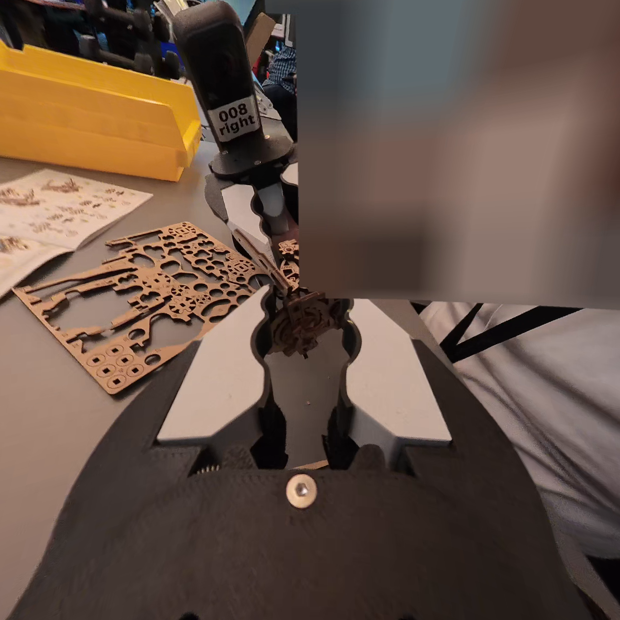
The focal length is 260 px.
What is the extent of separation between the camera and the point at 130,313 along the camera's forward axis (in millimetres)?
214

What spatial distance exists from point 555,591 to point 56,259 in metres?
0.357

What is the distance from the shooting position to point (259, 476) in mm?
52

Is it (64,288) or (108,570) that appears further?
(64,288)

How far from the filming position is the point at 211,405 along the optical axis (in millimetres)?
71

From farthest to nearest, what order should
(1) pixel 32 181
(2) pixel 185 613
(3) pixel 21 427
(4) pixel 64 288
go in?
1. (1) pixel 32 181
2. (4) pixel 64 288
3. (3) pixel 21 427
4. (2) pixel 185 613

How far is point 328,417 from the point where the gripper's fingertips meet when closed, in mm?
104

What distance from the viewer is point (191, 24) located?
159mm

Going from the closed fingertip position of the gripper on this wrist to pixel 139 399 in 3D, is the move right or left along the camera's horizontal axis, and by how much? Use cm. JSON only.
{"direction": "left", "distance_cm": 4.7}

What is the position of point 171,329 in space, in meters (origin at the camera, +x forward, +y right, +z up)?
(0.218, -0.116, -0.016)

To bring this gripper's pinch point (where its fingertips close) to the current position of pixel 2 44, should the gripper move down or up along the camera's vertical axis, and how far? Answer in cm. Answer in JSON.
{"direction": "up", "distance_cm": 39.9}

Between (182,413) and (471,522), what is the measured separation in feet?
0.220

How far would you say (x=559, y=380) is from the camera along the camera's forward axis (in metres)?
0.206

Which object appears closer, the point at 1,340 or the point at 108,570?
the point at 108,570

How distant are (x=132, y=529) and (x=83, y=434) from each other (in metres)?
0.152

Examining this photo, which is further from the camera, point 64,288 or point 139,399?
point 64,288

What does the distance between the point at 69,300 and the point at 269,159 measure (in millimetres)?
203

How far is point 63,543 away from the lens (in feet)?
0.154

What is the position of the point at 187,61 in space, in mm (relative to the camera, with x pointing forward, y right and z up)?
(172, -81, 165)

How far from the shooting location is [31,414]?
6.07 inches

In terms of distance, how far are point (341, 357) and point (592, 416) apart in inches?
7.42

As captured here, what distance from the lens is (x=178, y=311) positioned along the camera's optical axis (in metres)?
0.231

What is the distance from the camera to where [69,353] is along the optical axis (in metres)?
0.185

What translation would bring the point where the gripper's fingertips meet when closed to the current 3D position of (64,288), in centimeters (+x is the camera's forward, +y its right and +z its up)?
(7.1, -21.1, 0.4)

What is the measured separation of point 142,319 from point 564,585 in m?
0.258

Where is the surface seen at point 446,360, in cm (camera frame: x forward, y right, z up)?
(26.2, 13.7, -5.1)

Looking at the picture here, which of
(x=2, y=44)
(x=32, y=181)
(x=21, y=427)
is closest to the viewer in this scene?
(x=21, y=427)
